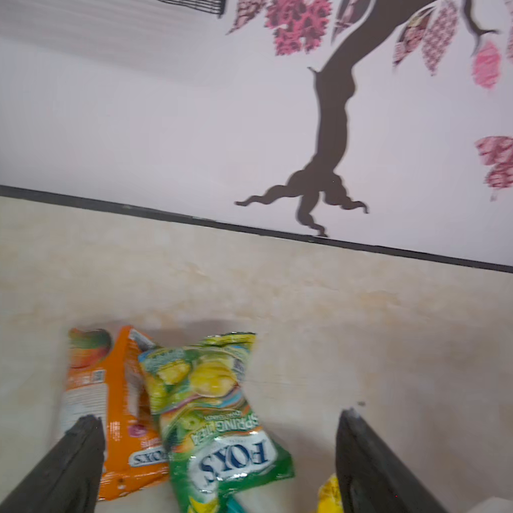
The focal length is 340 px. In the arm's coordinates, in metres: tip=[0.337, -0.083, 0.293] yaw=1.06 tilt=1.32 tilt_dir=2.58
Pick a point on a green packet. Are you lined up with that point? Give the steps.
Green packet: pixel (225, 458)
Where the gripper would land if lowered straight down: below the picture
Error right in the picture ≈ 0.055 m
Error up in the picture ≈ 0.073 m
Picture right, in the arm's axes = (cos(yaw), sin(yaw)) = (cos(1.06), sin(1.06)) = (0.489, 0.872)
Picture up, in the arm's axes = (-sin(yaw), cos(yaw)) = (-0.872, 0.489)
Move = error right * picture right + error up * picture up = 0.055 * (0.489, 0.872) + 0.073 * (-0.872, 0.489) = (-0.037, 0.084) m
Target = tip + move = (0.337, -0.083) + (-0.037, 0.084) = (0.300, 0.001) m
Length of the move = sqrt((-0.037)^2 + 0.084^2) = 0.092 m
Lined up (within 0.02 m)? 0.092 >= 0.02, so no
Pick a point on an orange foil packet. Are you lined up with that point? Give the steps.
Orange foil packet: pixel (105, 391)
Where the gripper would land if lowered straight down: below the picture
Error right in the picture ≈ -0.064 m
Error up in the picture ≈ 0.119 m
Picture right, in the arm's axes = (cos(yaw), sin(yaw)) = (cos(1.06), sin(1.06)) = (0.489, 0.872)
Picture up, in the arm's axes = (-sin(yaw), cos(yaw)) = (-0.872, 0.489)
Move = error right * picture right + error up * picture up = -0.064 * (0.489, 0.872) + 0.119 * (-0.872, 0.489) = (-0.135, 0.002) m
Target = tip + move = (0.337, -0.083) + (-0.135, 0.002) = (0.202, -0.081) m
Length of the move = sqrt((-0.135)^2 + 0.002^2) = 0.135 m
Lined up (within 0.02 m)? 0.135 >= 0.02, so no
